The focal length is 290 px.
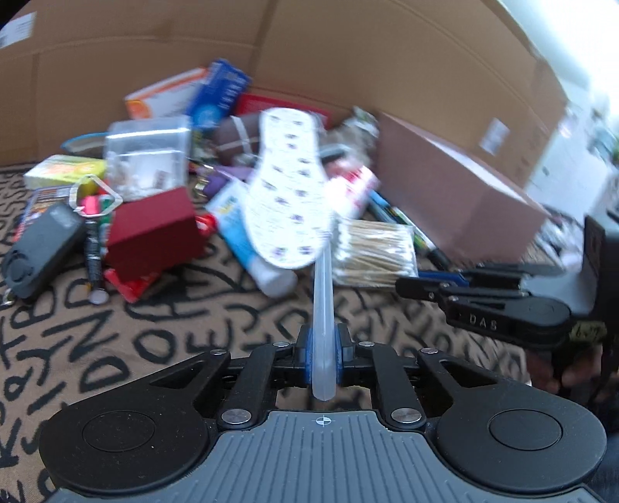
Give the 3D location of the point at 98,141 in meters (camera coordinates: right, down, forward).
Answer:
(-0.283, -0.155, 0.261)

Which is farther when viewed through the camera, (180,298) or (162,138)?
(162,138)

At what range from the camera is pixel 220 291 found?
207 mm

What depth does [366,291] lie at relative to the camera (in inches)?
10.23

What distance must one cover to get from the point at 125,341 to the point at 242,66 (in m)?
0.371

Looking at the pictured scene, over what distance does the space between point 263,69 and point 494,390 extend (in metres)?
0.437

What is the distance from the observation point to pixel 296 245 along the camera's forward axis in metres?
0.207

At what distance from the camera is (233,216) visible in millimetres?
249

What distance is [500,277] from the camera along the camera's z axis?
0.677 ft

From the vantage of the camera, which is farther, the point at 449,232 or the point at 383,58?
the point at 383,58

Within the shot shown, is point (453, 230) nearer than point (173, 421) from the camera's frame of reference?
No

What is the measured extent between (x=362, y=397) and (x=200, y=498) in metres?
0.150

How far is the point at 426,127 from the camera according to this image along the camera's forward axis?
51.0 cm

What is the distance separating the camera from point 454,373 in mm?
83

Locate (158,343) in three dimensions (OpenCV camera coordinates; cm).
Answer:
(-10.3, 5.0, 15.6)

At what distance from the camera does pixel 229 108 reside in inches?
13.29

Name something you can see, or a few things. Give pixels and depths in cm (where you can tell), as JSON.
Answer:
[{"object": "clear tub", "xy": [145, 155]}, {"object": "white patterned insole", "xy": [288, 182]}, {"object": "long translucent plastic case", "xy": [324, 306], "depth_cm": 15.4}, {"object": "red box", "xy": [153, 232], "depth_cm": 16.5}, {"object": "white tube", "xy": [244, 241]}]

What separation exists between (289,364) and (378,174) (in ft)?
1.366
